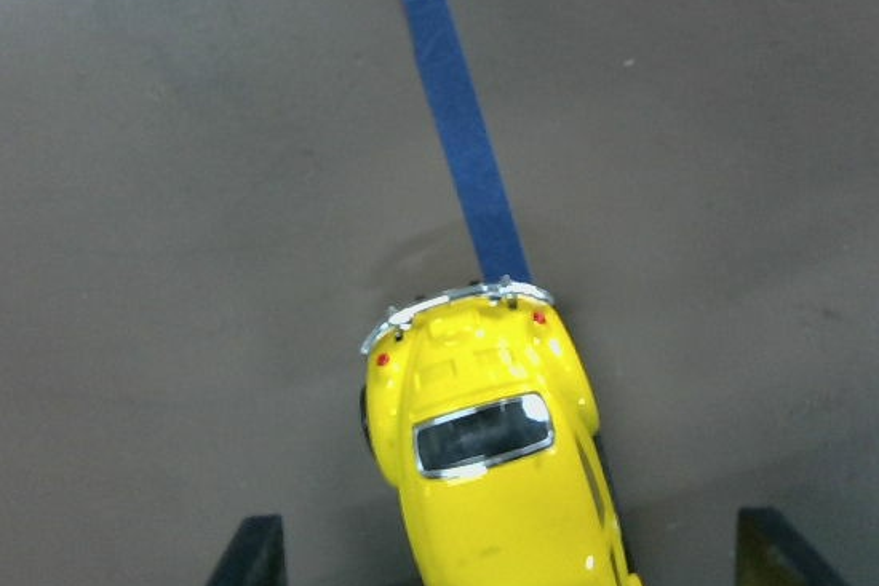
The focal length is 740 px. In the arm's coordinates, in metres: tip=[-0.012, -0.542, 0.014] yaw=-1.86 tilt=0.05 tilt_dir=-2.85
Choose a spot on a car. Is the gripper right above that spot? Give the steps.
Car: at (494, 500)
Where the gripper would land: (505, 527)
Offset right in the image ≈ -0.004 m
Offset up in the image ≈ 0.018 m
Image right, in the arm's axes = (cos(yaw), sin(yaw)) = (cos(-1.86), sin(-1.86)) = (-0.285, -0.958)
Image up, in the arm's axes = (-sin(yaw), cos(yaw)) = (0.958, -0.285)
Move = offset right × image right + offset up × image up = -0.004 × (-0.285, -0.958) + 0.018 × (0.958, -0.285) = (0.018, -0.001) m
New position = tip + move = (-0.012, -0.542) + (0.018, -0.001) = (0.006, -0.543) m
Distance to move = √(0.018² + (-0.001)²) = 0.018 m
Lined up (within 0.02 m)? 0.018 < 0.02, so yes
